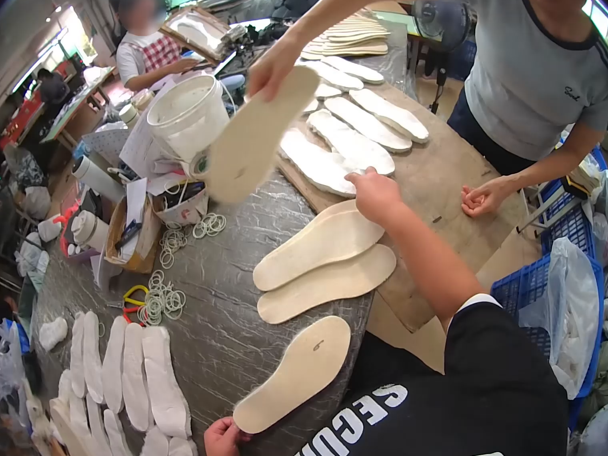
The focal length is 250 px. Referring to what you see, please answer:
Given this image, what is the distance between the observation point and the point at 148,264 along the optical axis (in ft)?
1.70

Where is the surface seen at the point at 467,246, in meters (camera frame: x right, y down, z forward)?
(0.341, 0.035, 0.433)

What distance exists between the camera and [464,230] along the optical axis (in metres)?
0.45

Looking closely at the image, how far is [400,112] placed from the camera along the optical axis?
590 millimetres

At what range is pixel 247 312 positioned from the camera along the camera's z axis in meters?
0.46

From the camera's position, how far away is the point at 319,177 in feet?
1.74

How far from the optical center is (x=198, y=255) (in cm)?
52.8

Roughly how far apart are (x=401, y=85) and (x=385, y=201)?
0.58 m

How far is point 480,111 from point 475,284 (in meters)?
0.45

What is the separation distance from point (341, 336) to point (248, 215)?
0.33m

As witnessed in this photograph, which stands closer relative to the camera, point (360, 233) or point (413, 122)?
point (360, 233)

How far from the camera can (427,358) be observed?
17.15 inches

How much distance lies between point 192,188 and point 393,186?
1.469 feet

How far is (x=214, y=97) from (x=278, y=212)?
13.04 inches

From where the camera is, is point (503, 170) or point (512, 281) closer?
point (503, 170)

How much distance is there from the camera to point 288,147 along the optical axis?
588 millimetres

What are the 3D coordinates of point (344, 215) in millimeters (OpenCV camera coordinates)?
(80, -24, 481)

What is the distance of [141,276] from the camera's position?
0.54 metres

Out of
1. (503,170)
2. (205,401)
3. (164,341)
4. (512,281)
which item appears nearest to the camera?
(205,401)

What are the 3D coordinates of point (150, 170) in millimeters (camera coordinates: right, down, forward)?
(-420, -162, 569)

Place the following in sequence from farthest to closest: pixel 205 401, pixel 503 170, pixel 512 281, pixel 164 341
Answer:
pixel 512 281 → pixel 503 170 → pixel 164 341 → pixel 205 401

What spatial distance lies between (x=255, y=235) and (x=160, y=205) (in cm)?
27.6

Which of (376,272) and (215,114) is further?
(215,114)
